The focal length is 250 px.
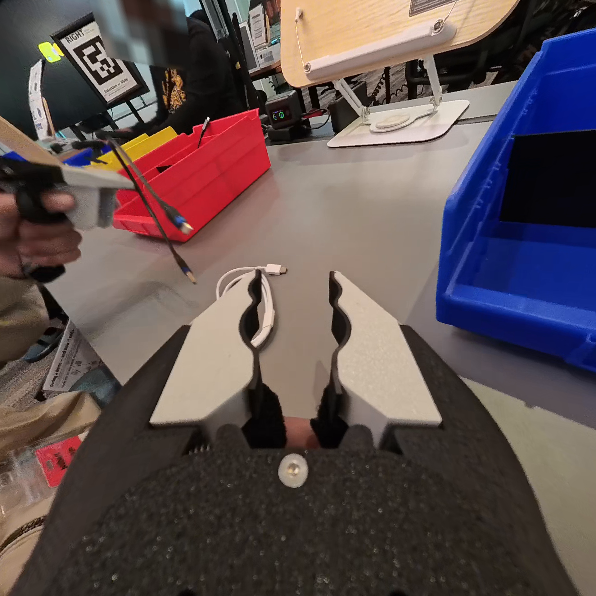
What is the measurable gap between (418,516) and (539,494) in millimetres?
132

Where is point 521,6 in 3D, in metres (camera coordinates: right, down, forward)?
(1.009, -1.311, 1.127)

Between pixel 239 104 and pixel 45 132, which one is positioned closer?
pixel 239 104

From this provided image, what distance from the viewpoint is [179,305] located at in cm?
31.0

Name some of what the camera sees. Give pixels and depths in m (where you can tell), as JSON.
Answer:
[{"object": "white stand", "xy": [403, 129], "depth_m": 0.455}, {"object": "black cable", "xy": [174, 217]}, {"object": "blue bin", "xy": [532, 232], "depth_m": 0.218}, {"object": "red bin", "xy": [206, 174], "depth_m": 0.417}, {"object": "coiled white cable", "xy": [264, 309]}, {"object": "yellow bin", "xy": [145, 145]}]

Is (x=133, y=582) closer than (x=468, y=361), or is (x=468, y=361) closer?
(x=133, y=582)

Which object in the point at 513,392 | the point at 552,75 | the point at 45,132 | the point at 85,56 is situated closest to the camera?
the point at 513,392

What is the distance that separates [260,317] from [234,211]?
0.901ft

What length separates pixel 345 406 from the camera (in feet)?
0.23

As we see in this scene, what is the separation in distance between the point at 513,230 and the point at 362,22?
372mm

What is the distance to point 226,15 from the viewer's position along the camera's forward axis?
839 mm

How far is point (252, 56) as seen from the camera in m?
2.17

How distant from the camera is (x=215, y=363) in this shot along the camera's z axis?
78mm

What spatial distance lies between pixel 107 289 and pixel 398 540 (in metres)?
0.48

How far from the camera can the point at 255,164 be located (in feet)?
1.65

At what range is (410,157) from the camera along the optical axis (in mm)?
384

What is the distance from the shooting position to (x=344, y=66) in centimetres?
37.5

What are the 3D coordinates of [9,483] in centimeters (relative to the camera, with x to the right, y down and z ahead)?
(-25.0, 16.1, 21.6)
